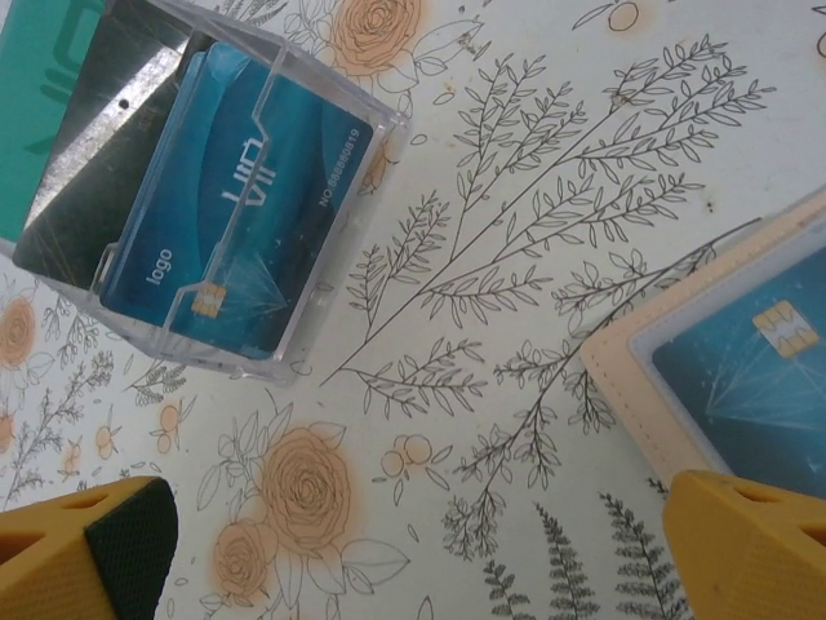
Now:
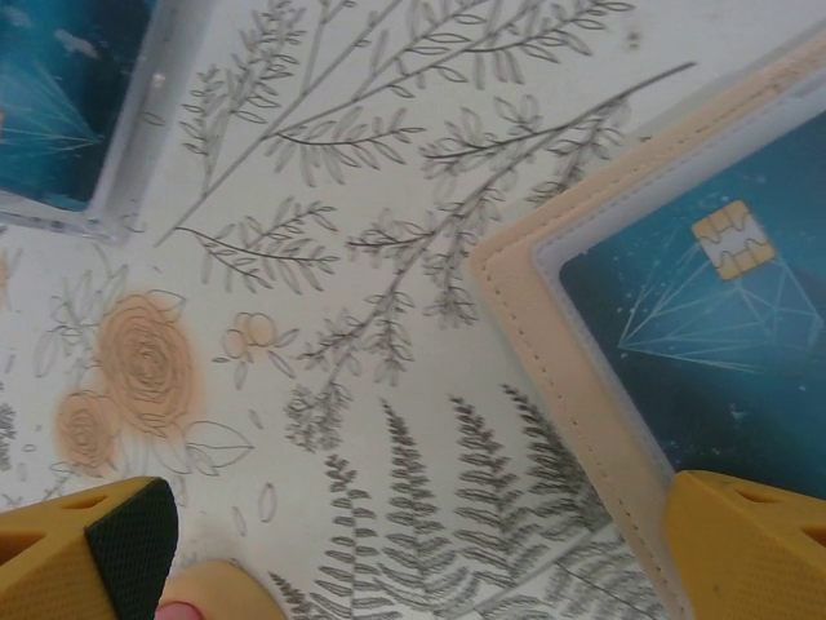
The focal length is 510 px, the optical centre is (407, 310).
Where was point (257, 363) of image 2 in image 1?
[414, 480]
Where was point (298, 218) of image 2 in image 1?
[450, 353]
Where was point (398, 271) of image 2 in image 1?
[541, 390]
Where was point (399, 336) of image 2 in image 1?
[546, 444]
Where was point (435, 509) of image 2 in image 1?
[597, 607]
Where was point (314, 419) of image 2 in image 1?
[470, 527]
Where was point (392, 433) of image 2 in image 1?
[547, 534]
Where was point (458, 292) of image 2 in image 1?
[596, 402]
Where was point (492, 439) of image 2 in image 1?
[644, 531]
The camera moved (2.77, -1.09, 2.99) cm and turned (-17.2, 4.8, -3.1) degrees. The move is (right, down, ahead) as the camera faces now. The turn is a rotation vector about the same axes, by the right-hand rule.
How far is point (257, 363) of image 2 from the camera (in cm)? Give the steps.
In image 1: (414, 480)
Lens distortion: small
Corrected for the turn = (414, 480) rotated by (17.2, -4.8, 3.1) degrees = (367, 320)
Disparity in x = 367 - 257 = 110 px
Pixels from centre = 367 - 407 = -40 px
Depth = (focal length × move right - pixels from centre × move ahead) / disparity = (510 × 2.77 - (-40) × 2.99) / 110 = (1412.7 - (-119.6)) / 110 = 1532.3 / 110 = 13.9 cm
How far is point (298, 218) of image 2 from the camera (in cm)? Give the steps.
In image 1: (450, 353)
Lens distortion: small
Corrected for the turn = (450, 353) rotated by (17.2, -4.8, 3.1) degrees = (409, 199)
Disparity in x = 409 - 298 = 111 px
Pixels from centre = 409 - 407 = 2 px
Depth = (focal length × move right - pixels from centre × move ahead) / disparity = (510 × 2.77 - 2 × 2.99) / 111 = (1412.7 - 5.98) / 111 = 1406.72 / 111 = 12.7 cm
